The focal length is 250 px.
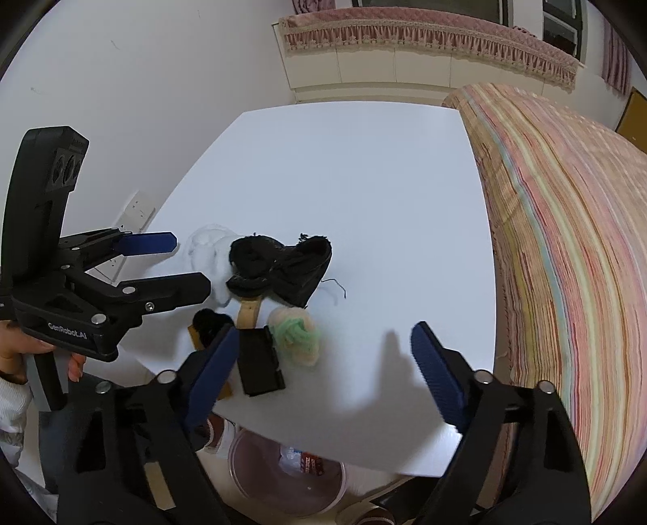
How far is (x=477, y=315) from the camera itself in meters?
0.132

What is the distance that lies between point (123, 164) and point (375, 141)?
2.114 ft

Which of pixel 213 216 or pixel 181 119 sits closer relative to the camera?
pixel 213 216

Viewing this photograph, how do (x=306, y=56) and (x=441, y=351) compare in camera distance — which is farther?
(x=306, y=56)

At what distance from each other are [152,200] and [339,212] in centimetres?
66.6

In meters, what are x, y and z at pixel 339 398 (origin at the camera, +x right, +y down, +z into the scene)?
(0.009, 0.076, 0.125)

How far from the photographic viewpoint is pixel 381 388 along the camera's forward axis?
0.405ft

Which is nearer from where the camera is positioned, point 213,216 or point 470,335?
point 470,335

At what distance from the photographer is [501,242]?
33.8 cm

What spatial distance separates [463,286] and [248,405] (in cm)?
15.5

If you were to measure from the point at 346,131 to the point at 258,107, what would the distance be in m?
1.090

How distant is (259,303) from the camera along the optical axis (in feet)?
0.522

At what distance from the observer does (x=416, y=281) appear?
15.3cm

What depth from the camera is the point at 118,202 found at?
47.7 cm

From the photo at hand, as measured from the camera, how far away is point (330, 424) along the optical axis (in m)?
0.117

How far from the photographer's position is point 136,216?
1.763 feet

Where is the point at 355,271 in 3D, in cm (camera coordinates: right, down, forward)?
(2.1, 0.6, 16.4)

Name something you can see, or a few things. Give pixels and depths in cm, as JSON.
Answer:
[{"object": "black rag", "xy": [283, 263], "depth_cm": 13.8}, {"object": "white bench", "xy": [363, 170], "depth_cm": 21.6}, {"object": "black box", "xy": [259, 364], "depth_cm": 13.4}, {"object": "green-and-cream yarn ball", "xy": [297, 337], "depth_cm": 13.1}]
